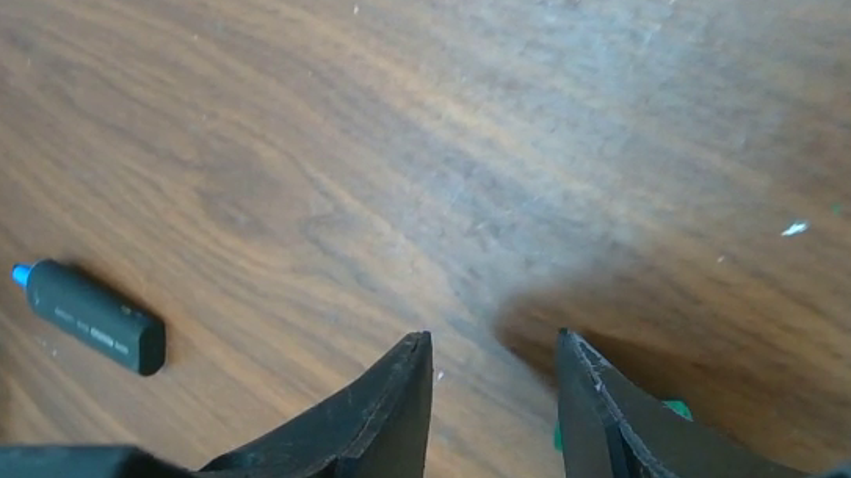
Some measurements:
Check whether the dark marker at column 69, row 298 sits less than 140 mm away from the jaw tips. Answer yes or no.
no
